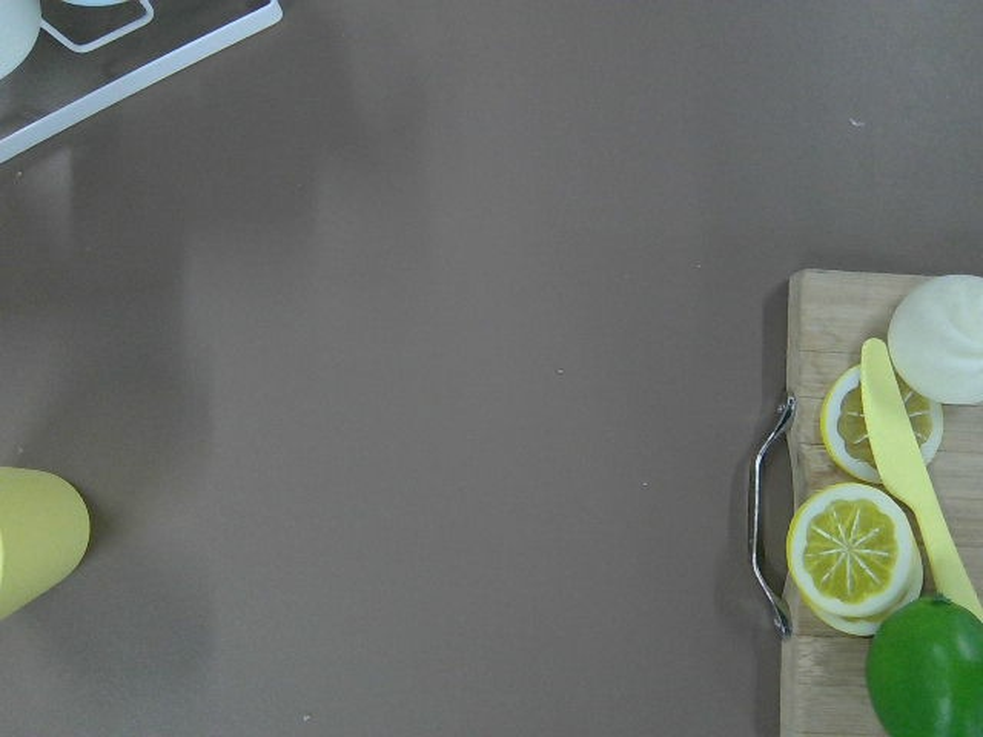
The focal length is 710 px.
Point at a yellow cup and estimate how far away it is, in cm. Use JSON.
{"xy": [42, 513], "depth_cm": 30.3}
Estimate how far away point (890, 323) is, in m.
0.345
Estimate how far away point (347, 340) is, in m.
0.355
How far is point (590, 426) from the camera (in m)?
0.355
